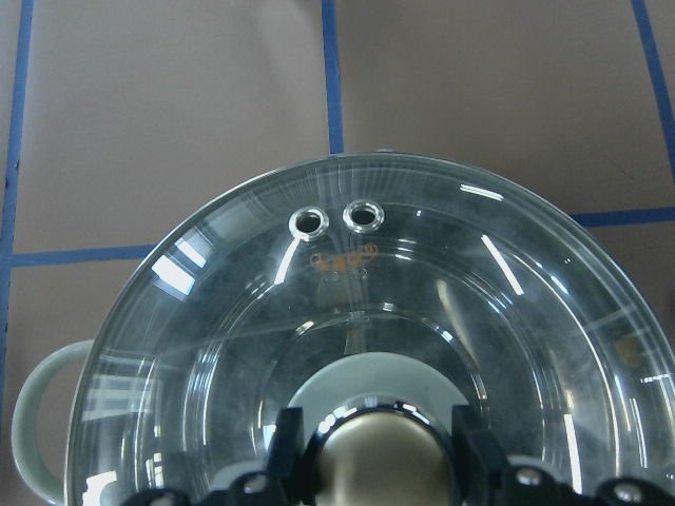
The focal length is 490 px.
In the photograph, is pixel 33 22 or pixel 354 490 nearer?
pixel 354 490

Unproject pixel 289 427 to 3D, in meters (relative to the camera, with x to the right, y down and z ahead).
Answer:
(-0.016, 0.051, 0.140)

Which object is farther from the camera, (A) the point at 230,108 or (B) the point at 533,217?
(A) the point at 230,108

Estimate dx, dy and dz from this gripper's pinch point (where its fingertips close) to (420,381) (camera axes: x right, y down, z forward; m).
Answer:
(0.015, -0.016, 0.005)

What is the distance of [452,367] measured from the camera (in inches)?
9.63

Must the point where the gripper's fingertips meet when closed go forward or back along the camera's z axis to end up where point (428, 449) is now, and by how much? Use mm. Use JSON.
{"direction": "back", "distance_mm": 23}

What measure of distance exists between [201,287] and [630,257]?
28.0cm

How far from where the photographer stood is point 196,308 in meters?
0.229

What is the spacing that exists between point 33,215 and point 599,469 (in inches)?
15.19

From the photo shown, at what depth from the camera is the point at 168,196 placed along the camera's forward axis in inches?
13.88

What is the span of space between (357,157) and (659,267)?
23.9 centimetres

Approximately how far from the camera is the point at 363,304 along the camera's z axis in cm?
24.5

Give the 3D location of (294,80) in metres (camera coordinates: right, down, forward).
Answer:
(-0.037, -0.127, 0.366)

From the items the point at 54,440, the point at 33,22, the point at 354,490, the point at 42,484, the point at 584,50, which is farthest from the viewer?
the point at 33,22

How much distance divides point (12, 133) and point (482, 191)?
354 millimetres

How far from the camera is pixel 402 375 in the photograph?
166 millimetres

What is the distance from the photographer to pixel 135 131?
364 mm

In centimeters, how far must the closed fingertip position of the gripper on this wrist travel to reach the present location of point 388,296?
9.2

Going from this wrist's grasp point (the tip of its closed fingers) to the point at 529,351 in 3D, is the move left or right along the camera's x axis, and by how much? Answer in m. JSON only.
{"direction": "right", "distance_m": 0.076}

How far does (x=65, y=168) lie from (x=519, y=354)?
1.101 ft

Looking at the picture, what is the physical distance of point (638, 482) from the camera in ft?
0.339

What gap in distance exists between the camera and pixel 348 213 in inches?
9.12

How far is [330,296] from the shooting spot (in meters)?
0.243

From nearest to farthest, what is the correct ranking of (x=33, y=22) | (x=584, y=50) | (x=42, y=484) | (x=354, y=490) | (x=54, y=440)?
(x=354, y=490), (x=42, y=484), (x=54, y=440), (x=584, y=50), (x=33, y=22)

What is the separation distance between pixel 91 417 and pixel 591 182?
33.4 centimetres

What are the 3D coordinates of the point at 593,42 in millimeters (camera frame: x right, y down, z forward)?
(186, -155, 362)

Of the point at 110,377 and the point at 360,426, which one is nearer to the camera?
the point at 360,426
